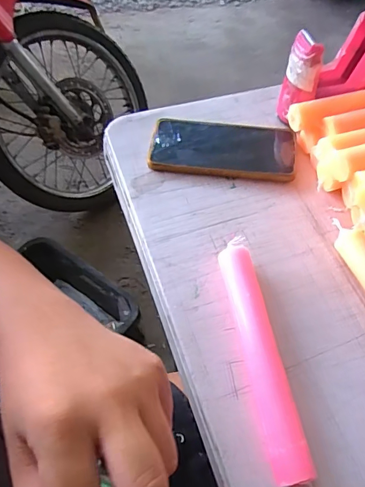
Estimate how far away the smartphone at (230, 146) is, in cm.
47.4
